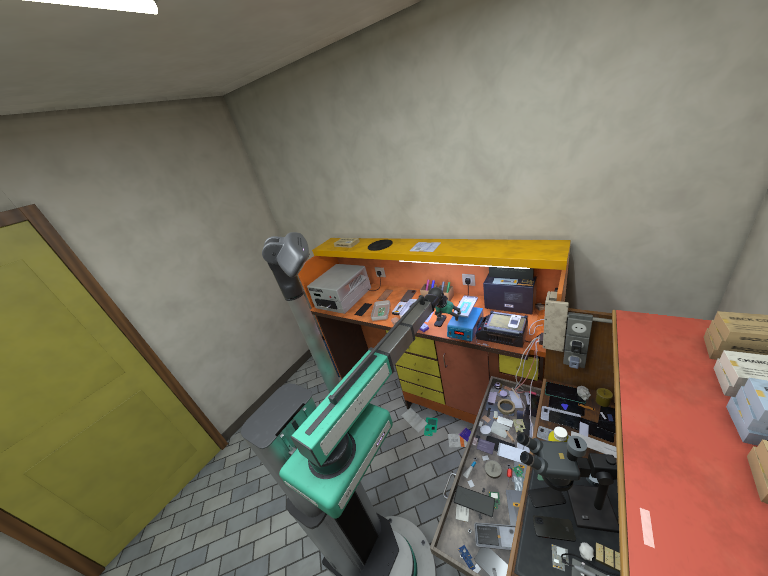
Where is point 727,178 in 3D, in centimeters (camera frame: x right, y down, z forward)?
(131.7, -42.0, 112.9)

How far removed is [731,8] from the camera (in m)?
0.933

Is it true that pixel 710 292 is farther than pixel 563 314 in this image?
Yes

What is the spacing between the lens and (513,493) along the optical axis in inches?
46.14

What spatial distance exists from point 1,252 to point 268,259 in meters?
1.656

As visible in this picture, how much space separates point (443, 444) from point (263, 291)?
6.401 ft

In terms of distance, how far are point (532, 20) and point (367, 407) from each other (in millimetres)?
1646

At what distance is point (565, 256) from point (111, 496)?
3.006m

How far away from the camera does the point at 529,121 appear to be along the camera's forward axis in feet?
4.428

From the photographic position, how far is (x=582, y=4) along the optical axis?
1085 mm

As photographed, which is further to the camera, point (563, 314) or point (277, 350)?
point (277, 350)

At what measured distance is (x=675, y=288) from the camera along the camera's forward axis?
1401mm

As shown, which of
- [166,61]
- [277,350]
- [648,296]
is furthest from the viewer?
[277,350]

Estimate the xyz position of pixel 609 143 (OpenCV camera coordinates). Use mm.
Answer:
(956, -613, 1249)

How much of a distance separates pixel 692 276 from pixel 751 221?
28.3cm

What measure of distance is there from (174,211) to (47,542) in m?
2.033

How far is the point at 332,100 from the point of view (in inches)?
70.48

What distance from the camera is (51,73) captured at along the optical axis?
109.3 cm

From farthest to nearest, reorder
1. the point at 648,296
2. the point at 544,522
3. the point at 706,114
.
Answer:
the point at 648,296
the point at 706,114
the point at 544,522

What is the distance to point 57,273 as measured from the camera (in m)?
1.577

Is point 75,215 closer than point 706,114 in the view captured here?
No

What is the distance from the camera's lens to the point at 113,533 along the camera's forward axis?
189.4cm

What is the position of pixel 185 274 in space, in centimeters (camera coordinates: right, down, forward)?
(-143.6, -9.8, 213.2)
